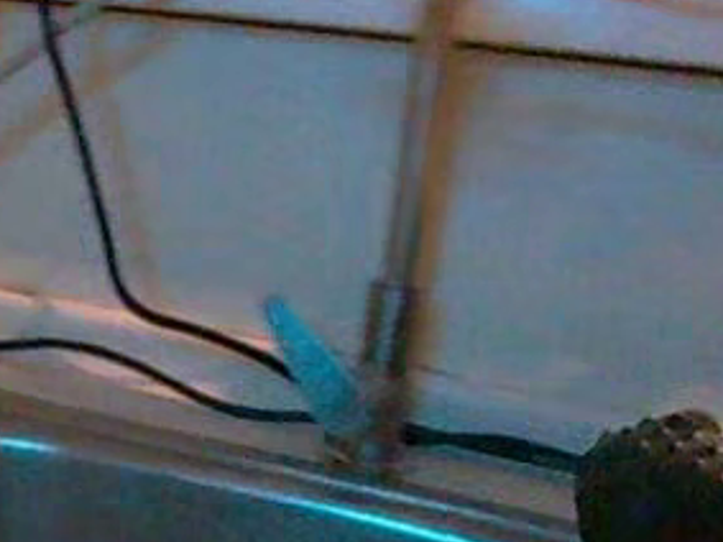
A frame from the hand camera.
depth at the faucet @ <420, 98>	458 millimeters.
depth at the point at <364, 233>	507 millimeters.
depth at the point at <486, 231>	505 millimeters.
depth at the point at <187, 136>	516 millimeters.
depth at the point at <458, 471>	504 millimeters.
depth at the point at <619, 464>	99 millimeters.
